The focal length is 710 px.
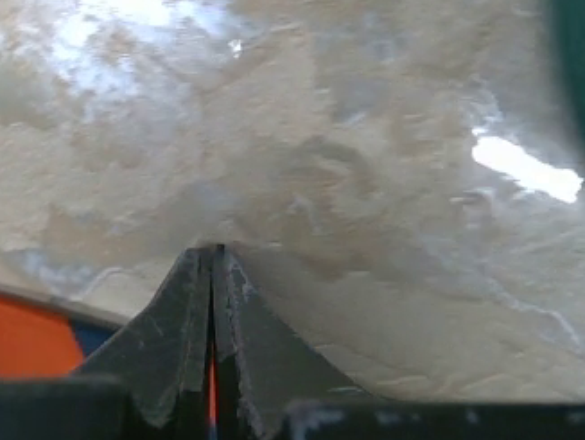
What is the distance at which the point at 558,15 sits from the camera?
121mm

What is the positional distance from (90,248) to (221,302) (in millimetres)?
52

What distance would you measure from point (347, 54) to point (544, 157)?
0.041 m

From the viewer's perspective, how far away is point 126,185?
0.145m

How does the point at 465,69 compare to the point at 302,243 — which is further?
the point at 302,243

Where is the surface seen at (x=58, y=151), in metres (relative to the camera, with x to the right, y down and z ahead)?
(-0.049, -0.014, 0.143)

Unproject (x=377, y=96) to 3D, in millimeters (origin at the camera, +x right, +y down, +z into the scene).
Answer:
(15, -23, 131)

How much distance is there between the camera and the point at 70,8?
12.9 cm

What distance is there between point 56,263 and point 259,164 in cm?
5.4

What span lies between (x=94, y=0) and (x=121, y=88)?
0.018 metres

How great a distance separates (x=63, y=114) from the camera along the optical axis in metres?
0.139

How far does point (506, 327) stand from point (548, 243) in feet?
0.068

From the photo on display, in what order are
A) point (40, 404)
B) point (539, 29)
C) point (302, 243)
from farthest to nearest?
point (302, 243), point (539, 29), point (40, 404)

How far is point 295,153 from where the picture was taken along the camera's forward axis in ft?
0.453

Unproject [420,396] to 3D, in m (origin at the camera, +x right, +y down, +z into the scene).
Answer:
(0.028, 0.039, 0.162)

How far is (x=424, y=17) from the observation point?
0.124m

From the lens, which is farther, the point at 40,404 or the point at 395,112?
the point at 395,112

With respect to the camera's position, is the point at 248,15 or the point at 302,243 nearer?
the point at 248,15

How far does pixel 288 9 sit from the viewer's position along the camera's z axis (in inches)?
4.94

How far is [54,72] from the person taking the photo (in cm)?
13.5

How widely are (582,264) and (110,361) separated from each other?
0.317ft

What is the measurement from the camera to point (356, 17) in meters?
0.125

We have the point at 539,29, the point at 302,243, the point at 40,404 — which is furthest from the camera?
the point at 302,243
